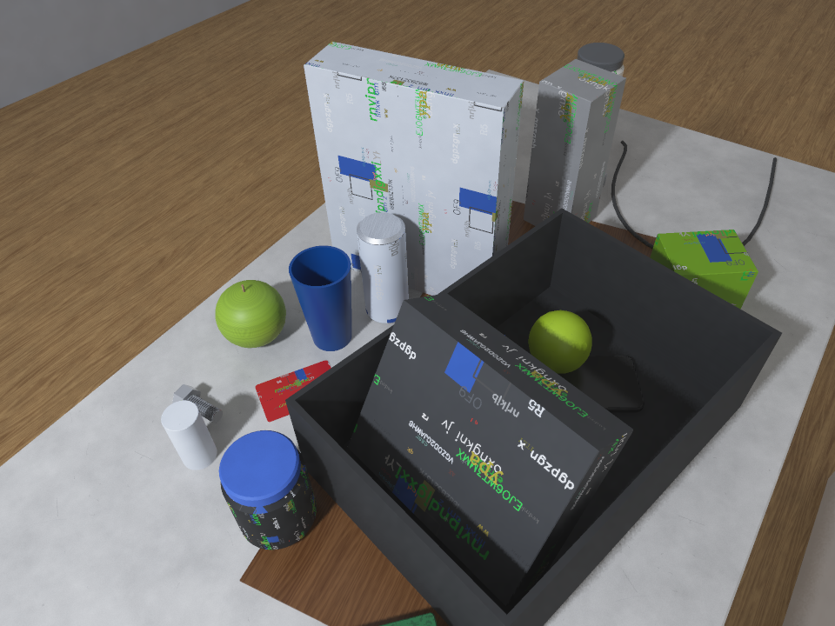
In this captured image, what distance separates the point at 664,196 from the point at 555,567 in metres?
0.647

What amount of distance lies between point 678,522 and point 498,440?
8.87 inches

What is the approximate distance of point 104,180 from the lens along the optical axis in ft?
7.080

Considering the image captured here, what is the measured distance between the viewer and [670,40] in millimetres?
2712

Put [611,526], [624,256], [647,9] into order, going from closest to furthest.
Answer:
[611,526] → [624,256] → [647,9]

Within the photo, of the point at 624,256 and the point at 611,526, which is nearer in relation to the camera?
the point at 611,526

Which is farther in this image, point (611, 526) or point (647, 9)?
point (647, 9)

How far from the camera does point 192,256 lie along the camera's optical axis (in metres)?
1.900

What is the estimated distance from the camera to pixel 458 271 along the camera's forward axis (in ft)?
2.570

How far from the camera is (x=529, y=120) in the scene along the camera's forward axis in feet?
3.629

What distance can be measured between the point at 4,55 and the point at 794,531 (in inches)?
111.13

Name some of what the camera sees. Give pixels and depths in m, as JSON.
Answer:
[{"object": "bolt", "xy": [202, 403], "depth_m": 0.711}, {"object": "can", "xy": [383, 265], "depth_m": 0.733}]

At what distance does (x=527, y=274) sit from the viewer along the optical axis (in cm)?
77.3

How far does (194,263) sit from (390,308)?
1.252 meters

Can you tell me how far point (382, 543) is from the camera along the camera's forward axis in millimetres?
596

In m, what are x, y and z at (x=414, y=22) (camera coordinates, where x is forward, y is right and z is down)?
(2.885, -0.013, -1.252)

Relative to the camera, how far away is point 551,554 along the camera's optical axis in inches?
22.11

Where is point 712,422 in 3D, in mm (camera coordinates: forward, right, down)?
(621, 274, 101)
